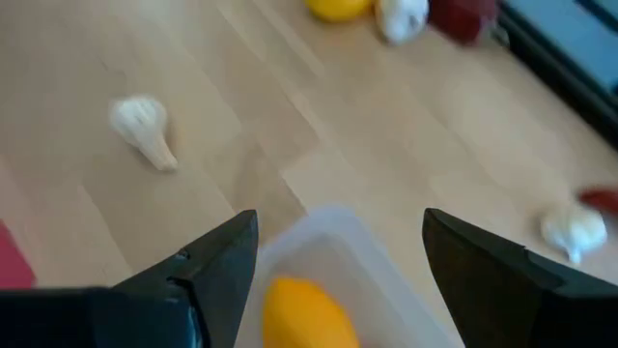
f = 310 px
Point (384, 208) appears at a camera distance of 10.1 inches.
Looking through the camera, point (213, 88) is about 11.4 inches away.
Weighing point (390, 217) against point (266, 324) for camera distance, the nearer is point (266, 324).
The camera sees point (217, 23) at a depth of 12.1 inches.
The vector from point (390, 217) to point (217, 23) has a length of 9.7 inches.
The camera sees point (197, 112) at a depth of 11.2 inches.
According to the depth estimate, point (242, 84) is 11.4 inches from the camera.
